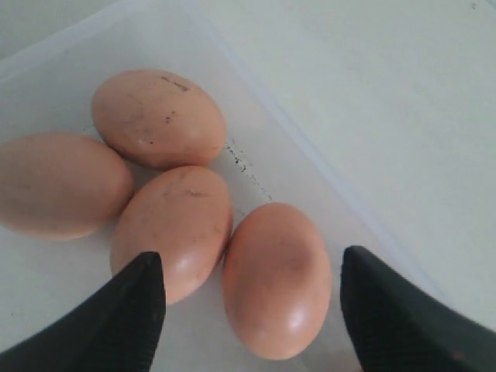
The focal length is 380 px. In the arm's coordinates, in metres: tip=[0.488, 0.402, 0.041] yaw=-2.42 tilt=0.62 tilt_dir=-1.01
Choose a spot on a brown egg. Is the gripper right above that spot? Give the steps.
Brown egg: at (276, 278)
Spot straight below the gripper: (243, 277)
Error right in the picture ≈ 0.011 m
Error up in the picture ≈ 0.000 m
Picture right, in the arm's axes = (cos(yaw), sin(yaw)) = (cos(-2.42), sin(-2.42)) = (-0.751, -0.661)
Picture up, in the arm's axes = (-sin(yaw), cos(yaw)) = (0.661, -0.751)
Move = error right * picture right + error up * picture up = 0.011 * (-0.751, -0.661) + 0.000 * (0.661, -0.751) = (-0.008, -0.007) m
New position = tip + move = (0.488, 0.402) + (-0.008, -0.007) = (0.480, 0.395) m
Length of the move = sqrt((-0.008)^2 + (-0.007)^2) = 0.011 m
Lined up (within 0.02 m)? 0.011 < 0.02, so yes
